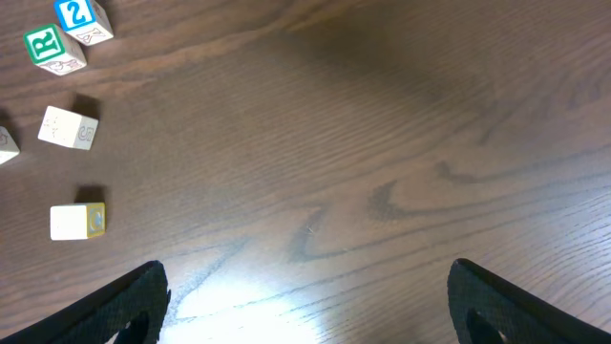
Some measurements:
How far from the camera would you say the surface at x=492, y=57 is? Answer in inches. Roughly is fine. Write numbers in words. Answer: thirteen inches
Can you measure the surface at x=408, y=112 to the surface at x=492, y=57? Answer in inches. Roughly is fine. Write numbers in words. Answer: four inches
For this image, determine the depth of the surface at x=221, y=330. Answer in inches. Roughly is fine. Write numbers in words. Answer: twelve inches
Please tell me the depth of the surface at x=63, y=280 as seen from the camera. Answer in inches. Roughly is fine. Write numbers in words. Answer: twelve inches
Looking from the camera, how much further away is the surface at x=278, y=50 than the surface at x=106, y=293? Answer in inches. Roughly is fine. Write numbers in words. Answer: ten inches
